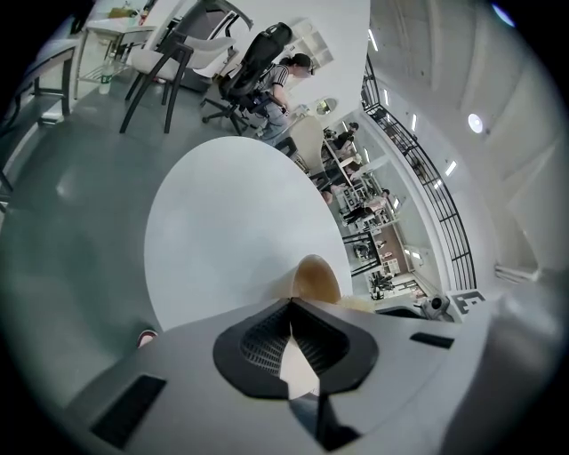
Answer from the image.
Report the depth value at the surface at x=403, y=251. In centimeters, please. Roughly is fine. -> 384 centimeters
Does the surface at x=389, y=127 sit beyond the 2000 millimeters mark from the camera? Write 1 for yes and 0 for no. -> 1
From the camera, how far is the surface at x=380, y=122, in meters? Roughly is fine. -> 3.66 meters
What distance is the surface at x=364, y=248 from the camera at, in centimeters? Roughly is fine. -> 342 centimeters
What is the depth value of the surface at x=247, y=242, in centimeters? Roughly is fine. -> 15 centimeters
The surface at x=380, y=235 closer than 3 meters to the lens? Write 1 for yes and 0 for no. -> 0
